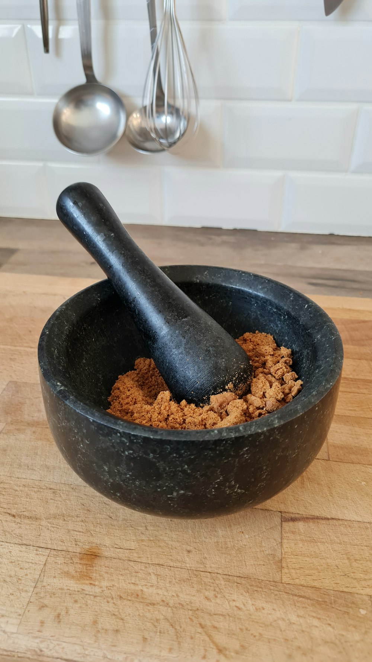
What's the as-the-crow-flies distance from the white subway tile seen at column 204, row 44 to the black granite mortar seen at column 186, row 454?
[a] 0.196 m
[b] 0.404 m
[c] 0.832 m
b

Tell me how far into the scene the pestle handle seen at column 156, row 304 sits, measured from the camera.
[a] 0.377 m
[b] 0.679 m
a

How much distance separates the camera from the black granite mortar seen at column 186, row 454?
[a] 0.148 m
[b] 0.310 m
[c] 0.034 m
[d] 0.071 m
b

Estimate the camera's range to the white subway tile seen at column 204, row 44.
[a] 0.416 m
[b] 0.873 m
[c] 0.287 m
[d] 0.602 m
d

